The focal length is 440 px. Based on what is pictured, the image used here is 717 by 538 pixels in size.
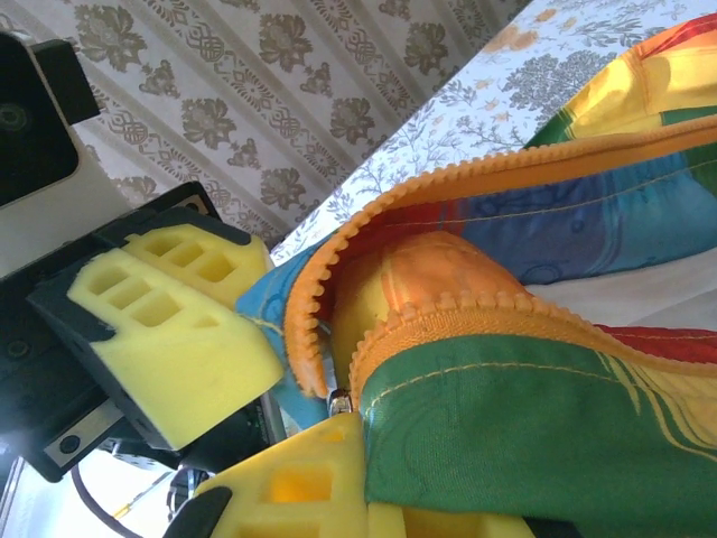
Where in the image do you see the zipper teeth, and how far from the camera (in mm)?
[448,308], 79 mm

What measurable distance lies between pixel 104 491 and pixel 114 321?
0.560 m

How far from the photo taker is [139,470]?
512 millimetres

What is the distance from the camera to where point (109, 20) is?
47.2 centimetres

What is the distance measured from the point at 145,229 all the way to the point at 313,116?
1.666 ft

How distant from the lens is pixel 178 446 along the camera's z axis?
10.7 centimetres

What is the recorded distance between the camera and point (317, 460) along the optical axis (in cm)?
7.1

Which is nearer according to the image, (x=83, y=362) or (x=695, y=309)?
(x=83, y=362)

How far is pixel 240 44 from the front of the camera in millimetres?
526

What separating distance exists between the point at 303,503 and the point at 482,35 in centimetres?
69.0

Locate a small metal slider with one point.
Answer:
(338,400)

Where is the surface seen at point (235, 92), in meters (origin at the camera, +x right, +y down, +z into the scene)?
(-0.160, -0.224, 0.554)

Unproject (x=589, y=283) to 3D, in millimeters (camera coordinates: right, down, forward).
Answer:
(127, 8, 242)

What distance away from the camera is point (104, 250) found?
5.32 inches

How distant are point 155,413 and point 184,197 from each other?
0.096 meters

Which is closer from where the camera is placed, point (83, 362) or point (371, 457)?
point (371, 457)

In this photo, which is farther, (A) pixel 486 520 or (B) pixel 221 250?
(B) pixel 221 250

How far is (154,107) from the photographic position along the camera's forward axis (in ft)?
1.746

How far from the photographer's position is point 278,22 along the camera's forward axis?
528 millimetres
